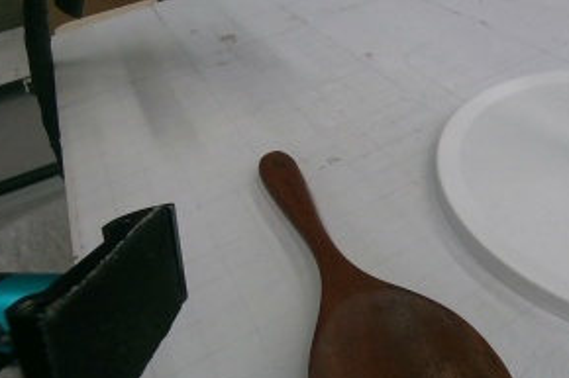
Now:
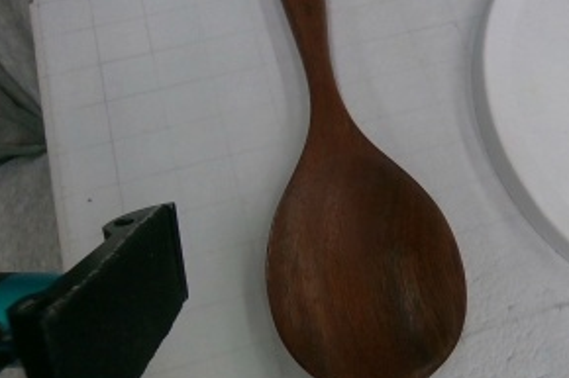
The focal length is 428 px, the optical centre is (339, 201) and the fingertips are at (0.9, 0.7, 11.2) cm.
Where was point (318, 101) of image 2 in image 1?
[323, 260]
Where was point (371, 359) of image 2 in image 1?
out of view
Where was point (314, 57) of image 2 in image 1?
[311, 229]
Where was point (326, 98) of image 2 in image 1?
[329, 256]
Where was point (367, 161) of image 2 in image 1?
[380, 294]
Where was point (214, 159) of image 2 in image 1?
[243, 337]
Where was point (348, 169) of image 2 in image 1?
[365, 305]
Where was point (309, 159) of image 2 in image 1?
[326, 308]
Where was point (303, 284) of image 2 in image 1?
out of view
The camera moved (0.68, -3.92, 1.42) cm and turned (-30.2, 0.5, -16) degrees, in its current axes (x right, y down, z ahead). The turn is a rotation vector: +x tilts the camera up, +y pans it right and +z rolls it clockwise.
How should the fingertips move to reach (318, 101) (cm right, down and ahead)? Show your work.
Same point in image 1: (323, 260)
Lens distortion: small
Without the rotation = (323, 260) rotated by (30.2, -0.5, 16) degrees = (335, 20)
Shift in y = 20 - 101 = -81 px
Pixels from centre = 20 - 201 = -181 px
Depth = (focal length × move down - pixels from centre × move ahead) / shift = (428 × (-3.92) - (-181) × 1.42) / (-81) = (-1677.76 - (-257.02)) / (-81) = -1420.74 / (-81) = 17.5 cm
Right of the camera = (x - centre x) × depth / focal length = (318 - 339) × 17.5 / 428 = -0.9 cm
Down from the camera = (y - centre y) × depth / focal length = (101 - 201) × 17.5 / 428 = -4.1 cm
From the fingertips = (right, down, depth) - fingertips = (-0.9, -4.1, 17.5) - (0.9, 0.7, 11.2) = (-1.8, -4.8, 6.3) cm
If I closed now, would that point be between the fingertips? no
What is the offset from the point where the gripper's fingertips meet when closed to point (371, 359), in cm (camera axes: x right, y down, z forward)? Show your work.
Same point in image 1: out of view, so can't triangulate
Depth ≈ 15.4 cm
Right of the camera = (x - centre x) × depth / focal length = (371 - 339) × 15.4 / 428 = 1.2 cm
Down from the camera = (y - centre y) × depth / focal length = (359 - 201) × 15.4 / 428 = 5.7 cm
From the fingertips = (right, down, depth) - fingertips = (1.2, 5.7, 15.4) - (0.9, 0.7, 11.2) = (0.3, 5.0, 4.2) cm
If I closed now, would that point be between the fingertips? no
